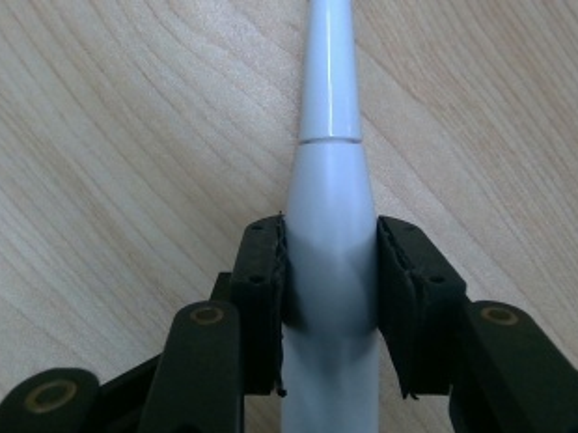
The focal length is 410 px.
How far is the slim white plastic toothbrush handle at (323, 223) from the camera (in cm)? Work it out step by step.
Actual size ≈ 2.0 cm
Endpoints: (286, 223), (375, 223)
Size in pixels = 375 − 286 = 89 px
Distance from the camera = focal length × actual size / size in pixels = 410 × 2.0 / 89 = 9.2 cm
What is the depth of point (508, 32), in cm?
11.2
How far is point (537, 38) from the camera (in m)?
0.112
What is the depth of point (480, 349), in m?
0.064
